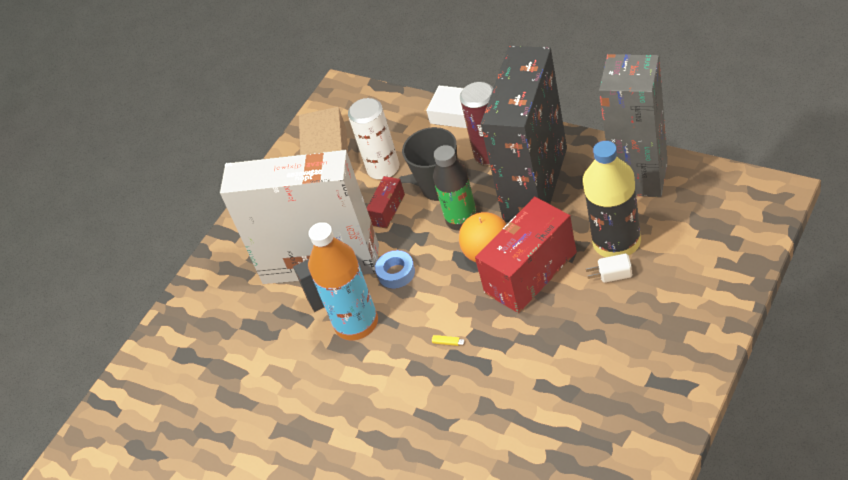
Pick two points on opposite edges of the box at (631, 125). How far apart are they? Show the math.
True size ~ 8.6 cm
Endpoints: (604, 127), (664, 123)
Apparent size = sqrt((664 - 604)**2 + (127 - 123)**2) = 60 px
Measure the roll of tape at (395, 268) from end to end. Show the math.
True size ~ 5.4 cm
Endpoints: (377, 275), (412, 263)
Apparent size = sqrt((412 - 377)**2 + (275 - 263)**2) = 37 px
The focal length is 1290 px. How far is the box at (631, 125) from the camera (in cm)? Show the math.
Depth = focal length * true size / apparent size = 1290 * 8.6 / 60 = 184.9 cm
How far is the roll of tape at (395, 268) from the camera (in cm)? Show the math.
Depth = focal length * true size / apparent size = 1290 * 5.4 / 37 = 188.3 cm
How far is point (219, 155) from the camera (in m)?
3.14
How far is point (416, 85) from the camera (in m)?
3.16
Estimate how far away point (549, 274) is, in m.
1.83
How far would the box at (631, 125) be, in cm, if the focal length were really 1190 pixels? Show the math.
Depth = focal length * true size / apparent size = 1190 * 8.6 / 60 = 170.6 cm
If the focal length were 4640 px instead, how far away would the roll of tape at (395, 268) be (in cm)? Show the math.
Depth = focal length * true size / apparent size = 4640 * 5.4 / 37 = 677.2 cm
